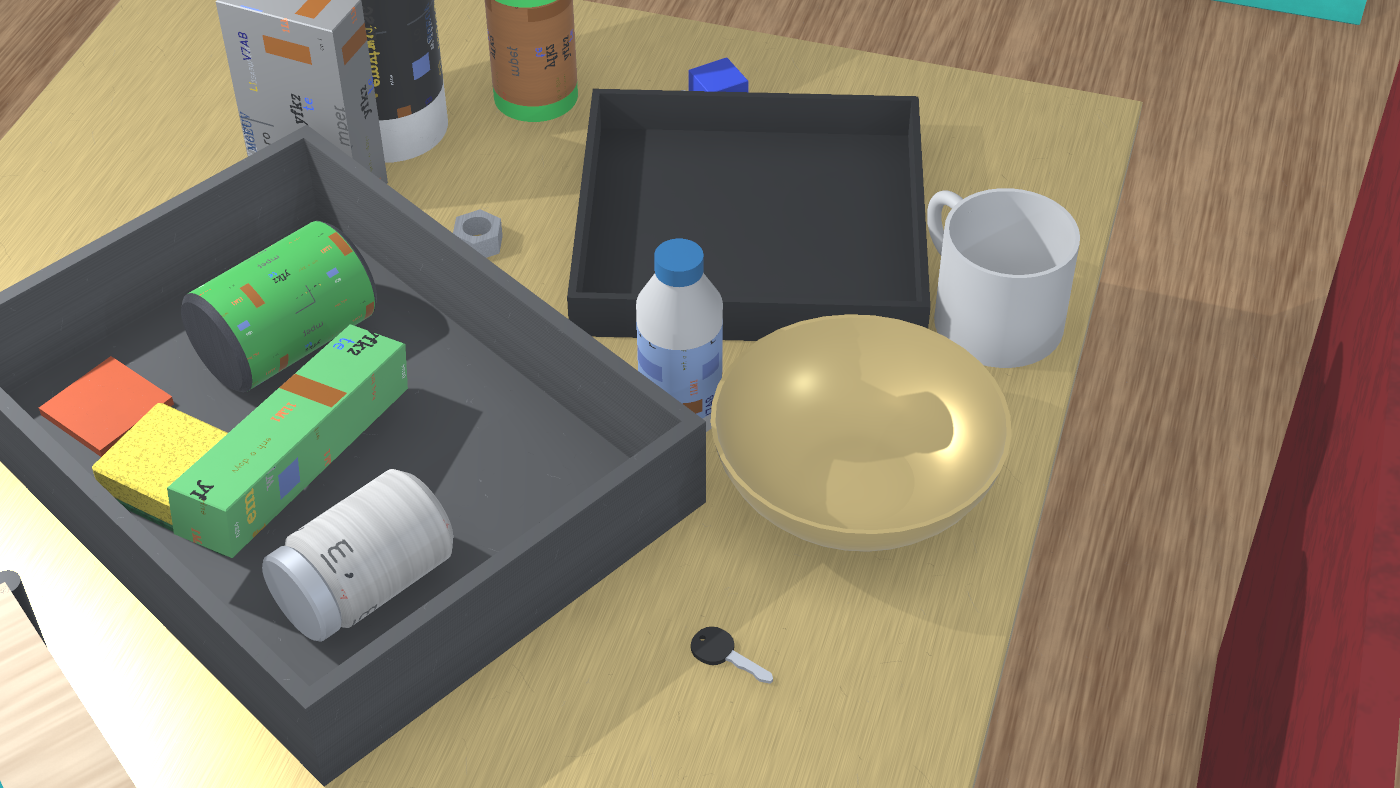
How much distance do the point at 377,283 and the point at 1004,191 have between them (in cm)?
43.7

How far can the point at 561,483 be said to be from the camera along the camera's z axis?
50.81 inches

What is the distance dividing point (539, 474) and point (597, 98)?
0.35m

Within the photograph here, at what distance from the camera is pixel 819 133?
5.032 feet

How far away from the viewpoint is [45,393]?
1346 mm

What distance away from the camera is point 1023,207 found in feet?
4.50

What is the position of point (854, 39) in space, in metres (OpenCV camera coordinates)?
(0.207, -0.474, 2.717)

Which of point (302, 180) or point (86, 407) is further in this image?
point (302, 180)

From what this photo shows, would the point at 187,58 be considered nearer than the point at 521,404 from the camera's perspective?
No

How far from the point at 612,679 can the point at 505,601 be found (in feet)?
0.26

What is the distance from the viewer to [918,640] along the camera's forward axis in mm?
1208

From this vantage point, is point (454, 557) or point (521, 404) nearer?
point (454, 557)

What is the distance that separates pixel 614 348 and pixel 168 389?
29.8cm

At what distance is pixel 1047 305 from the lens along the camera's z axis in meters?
1.33

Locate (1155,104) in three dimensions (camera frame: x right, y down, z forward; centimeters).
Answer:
(58.8, -37.3, 262.0)

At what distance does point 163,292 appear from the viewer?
139.9 cm

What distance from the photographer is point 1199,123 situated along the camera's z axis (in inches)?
102.08
